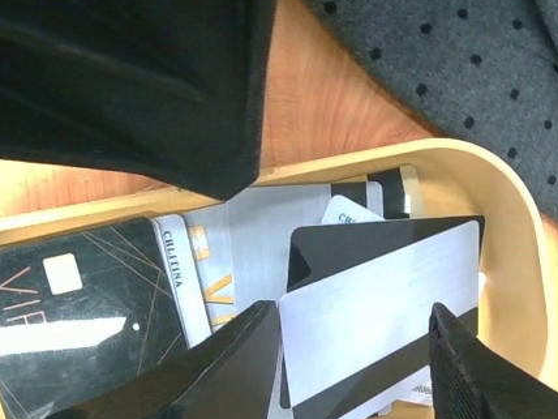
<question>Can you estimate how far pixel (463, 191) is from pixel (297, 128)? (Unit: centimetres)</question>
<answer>Approx. 6.3cm</answer>
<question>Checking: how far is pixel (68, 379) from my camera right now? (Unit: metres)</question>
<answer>Approx. 0.178m</answer>
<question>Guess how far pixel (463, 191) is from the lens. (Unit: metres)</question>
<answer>Approx. 0.194m</answer>
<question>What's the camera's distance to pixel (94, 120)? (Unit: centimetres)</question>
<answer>Approx. 11.0cm</answer>
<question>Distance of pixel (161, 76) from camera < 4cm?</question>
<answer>No</answer>
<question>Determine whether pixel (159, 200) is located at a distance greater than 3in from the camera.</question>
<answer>Yes</answer>
